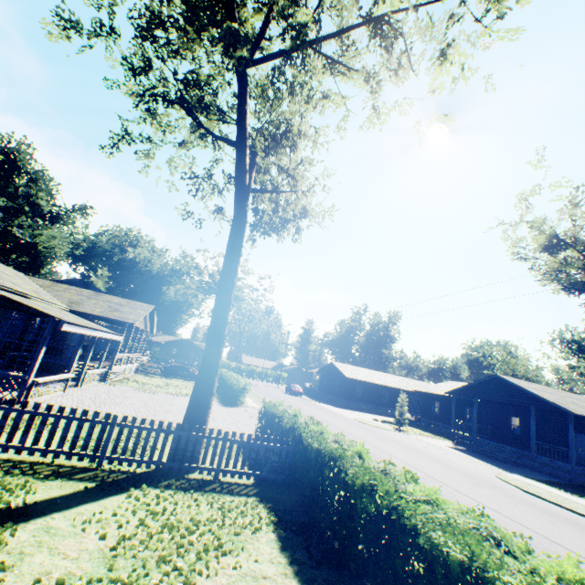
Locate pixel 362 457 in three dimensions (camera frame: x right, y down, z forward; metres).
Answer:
(1.69, 3.98, 7.06)

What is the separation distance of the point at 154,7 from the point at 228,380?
26173 mm

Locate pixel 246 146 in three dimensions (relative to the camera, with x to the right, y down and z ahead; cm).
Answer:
(-163, -514, 1032)

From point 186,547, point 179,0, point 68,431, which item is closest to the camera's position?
point 186,547

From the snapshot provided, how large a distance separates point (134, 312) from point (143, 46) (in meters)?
18.3

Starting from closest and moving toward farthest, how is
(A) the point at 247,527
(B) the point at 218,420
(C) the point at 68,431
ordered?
(A) the point at 247,527 → (C) the point at 68,431 → (B) the point at 218,420

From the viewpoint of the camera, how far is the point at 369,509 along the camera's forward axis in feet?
17.4

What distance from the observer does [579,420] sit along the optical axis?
2380 cm

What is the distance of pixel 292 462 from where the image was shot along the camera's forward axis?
873 centimetres

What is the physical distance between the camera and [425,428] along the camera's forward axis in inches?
1471

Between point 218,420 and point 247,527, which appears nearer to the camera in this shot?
point 247,527

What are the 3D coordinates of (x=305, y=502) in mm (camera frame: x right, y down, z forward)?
(336, 5326, 7426)

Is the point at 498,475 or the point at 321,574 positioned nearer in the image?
the point at 321,574

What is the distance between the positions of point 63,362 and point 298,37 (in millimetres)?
23618

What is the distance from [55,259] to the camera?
4641 cm

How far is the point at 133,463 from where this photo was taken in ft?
26.5

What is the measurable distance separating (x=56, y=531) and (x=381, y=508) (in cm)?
556

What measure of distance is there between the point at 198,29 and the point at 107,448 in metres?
13.0

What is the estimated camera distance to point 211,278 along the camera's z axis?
5247 cm

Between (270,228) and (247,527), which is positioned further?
(270,228)

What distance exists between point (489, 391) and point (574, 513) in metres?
14.9

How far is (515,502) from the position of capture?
40.1 feet

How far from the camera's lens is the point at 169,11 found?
996cm
